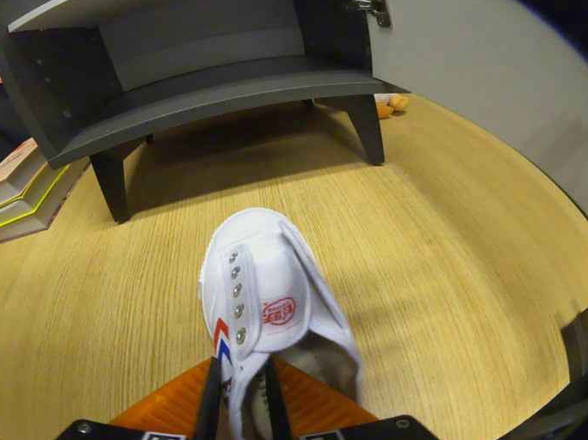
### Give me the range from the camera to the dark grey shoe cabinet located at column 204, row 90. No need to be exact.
Approximately 25 centimeters

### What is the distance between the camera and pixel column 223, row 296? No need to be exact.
Approximately 14 centimeters

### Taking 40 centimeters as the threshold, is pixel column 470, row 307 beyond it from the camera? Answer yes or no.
No

